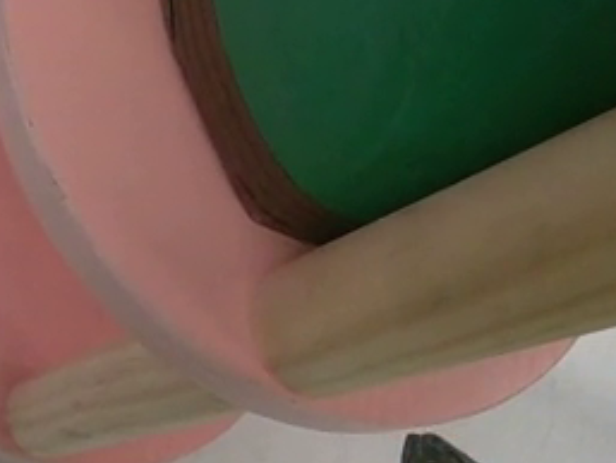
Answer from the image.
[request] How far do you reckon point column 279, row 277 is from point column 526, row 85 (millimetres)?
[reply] About 71 millimetres apart.
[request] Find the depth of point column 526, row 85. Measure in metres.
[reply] It's about 0.160 metres away.
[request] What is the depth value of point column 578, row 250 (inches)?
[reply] Around 5.8 inches.
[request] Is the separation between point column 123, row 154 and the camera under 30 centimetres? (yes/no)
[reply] yes
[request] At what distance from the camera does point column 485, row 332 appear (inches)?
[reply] Around 6.5 inches.
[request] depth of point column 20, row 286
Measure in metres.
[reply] 0.360 metres from the camera.
